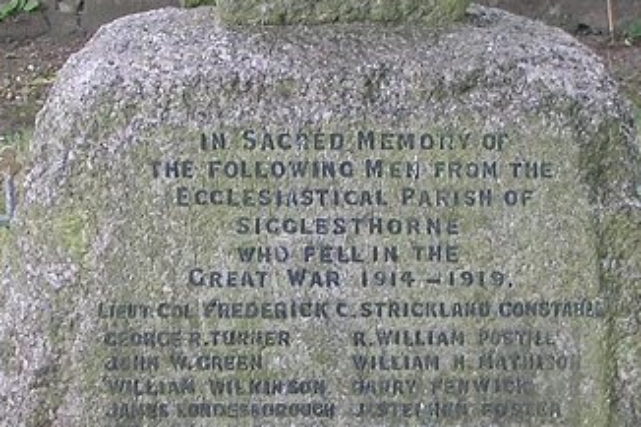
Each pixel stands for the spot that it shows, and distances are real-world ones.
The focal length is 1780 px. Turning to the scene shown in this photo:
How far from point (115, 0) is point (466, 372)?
22.6 ft

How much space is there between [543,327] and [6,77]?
20.7 ft

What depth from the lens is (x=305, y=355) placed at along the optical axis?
3516 mm

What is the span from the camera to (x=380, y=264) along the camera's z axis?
137 inches

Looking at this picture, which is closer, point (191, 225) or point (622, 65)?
point (191, 225)

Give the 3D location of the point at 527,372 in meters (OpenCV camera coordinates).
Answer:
(0.41, 0.32, 3.51)

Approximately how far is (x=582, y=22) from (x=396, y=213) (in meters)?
6.99

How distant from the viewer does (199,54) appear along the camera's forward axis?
137 inches

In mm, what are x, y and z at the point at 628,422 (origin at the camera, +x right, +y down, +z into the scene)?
(612, 414, 3513)

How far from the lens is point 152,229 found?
3.45 metres

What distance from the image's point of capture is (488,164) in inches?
135

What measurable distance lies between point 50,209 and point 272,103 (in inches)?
18.7

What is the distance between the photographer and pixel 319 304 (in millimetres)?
3496

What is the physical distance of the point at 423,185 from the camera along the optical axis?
11.3 feet

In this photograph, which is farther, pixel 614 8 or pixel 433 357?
pixel 614 8

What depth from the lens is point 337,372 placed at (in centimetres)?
352

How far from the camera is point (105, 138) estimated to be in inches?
134

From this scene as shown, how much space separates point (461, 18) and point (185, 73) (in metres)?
0.60

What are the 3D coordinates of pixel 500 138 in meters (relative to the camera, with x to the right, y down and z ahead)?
(0.34, -0.14, 3.41)

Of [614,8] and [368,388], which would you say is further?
[614,8]

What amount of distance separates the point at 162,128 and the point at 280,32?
13.4 inches
